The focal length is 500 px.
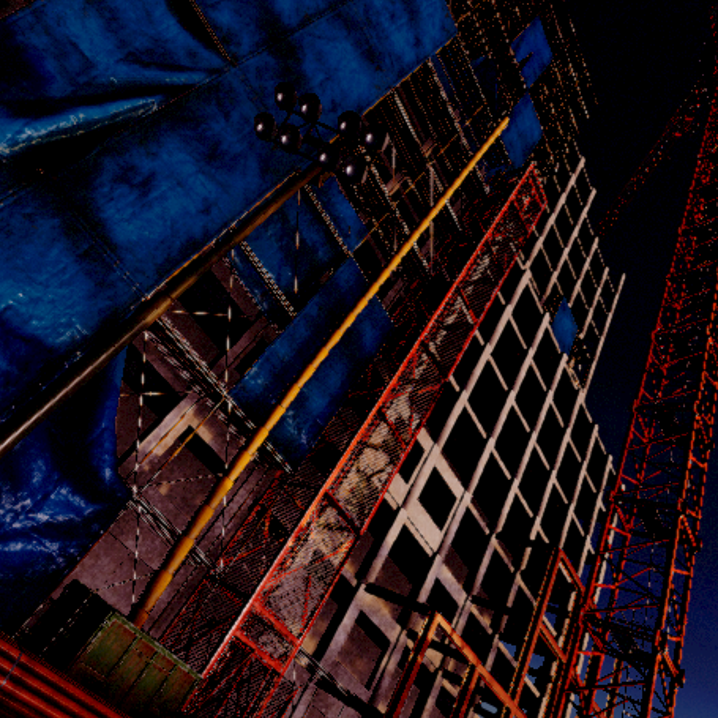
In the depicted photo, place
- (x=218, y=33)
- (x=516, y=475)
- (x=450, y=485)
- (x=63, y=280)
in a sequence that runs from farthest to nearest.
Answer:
1. (x=516, y=475)
2. (x=450, y=485)
3. (x=218, y=33)
4. (x=63, y=280)

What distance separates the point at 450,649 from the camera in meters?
23.3

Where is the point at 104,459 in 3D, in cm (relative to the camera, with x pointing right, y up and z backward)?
(-664, -260, -1305)

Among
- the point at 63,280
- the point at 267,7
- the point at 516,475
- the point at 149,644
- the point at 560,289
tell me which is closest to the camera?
the point at 149,644

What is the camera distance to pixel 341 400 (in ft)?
65.6

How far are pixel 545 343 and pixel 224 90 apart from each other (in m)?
30.9

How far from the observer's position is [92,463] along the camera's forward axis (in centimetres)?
1297

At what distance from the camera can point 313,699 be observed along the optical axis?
20.9 m

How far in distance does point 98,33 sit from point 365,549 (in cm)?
2638

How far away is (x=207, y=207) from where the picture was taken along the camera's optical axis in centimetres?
1595

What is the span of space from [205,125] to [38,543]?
1304 cm

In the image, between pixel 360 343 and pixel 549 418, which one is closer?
pixel 360 343

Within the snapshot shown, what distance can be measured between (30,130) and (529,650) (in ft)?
94.9

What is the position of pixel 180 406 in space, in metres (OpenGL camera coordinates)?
(-6.07, -1.57, -16.99)

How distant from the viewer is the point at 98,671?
10701 mm

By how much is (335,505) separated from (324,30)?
18.7 meters

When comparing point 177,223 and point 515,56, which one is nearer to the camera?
point 177,223

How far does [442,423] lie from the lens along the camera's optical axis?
2816 centimetres

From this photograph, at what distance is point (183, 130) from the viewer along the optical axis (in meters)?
15.4

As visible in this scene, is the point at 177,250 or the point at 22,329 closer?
the point at 22,329

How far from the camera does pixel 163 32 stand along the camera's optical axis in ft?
48.2

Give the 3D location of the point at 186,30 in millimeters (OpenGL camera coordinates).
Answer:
(-5510, 10521, -15385)

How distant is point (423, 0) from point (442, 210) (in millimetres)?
10682
